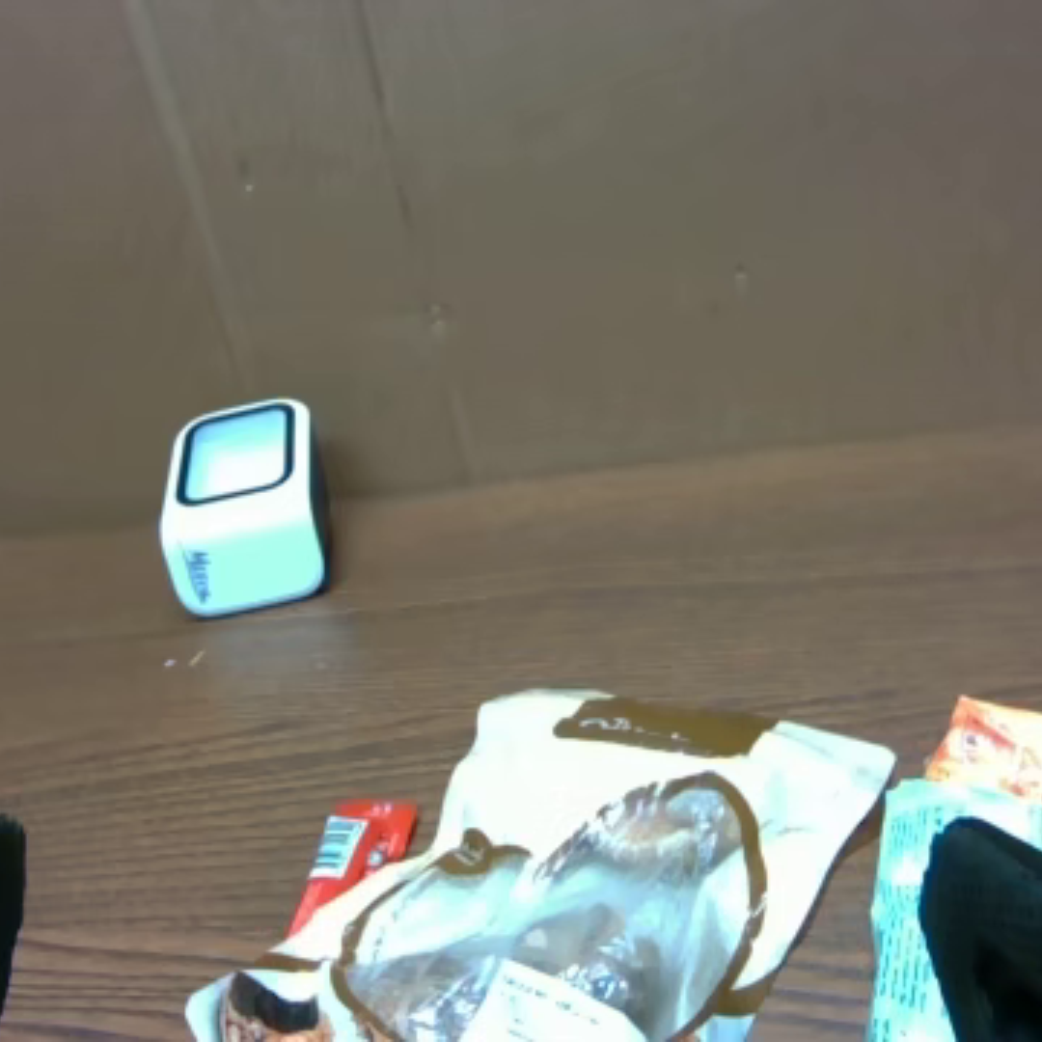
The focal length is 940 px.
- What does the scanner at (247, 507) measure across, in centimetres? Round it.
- approximately 9 cm
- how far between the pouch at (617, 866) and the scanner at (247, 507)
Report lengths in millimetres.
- approximately 317 mm
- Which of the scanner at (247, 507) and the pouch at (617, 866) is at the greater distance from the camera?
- the scanner
